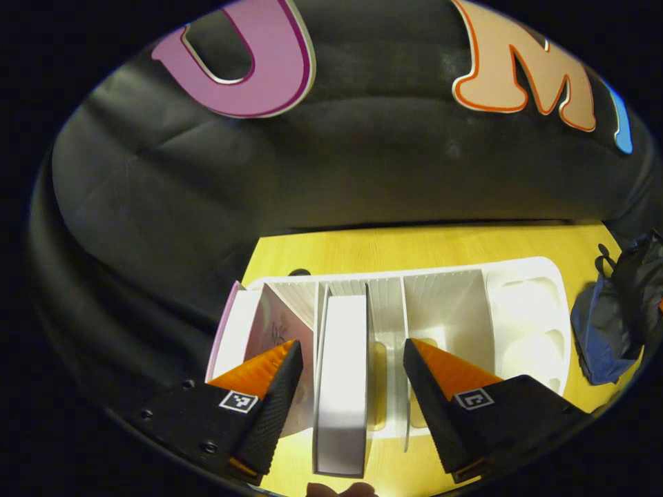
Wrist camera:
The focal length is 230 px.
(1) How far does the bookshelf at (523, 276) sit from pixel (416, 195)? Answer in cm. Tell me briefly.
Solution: Just about 23.9 centimetres.
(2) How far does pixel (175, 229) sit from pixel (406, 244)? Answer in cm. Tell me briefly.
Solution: Just about 50.3 centimetres.
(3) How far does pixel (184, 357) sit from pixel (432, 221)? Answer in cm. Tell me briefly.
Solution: Just about 73.9 centimetres.
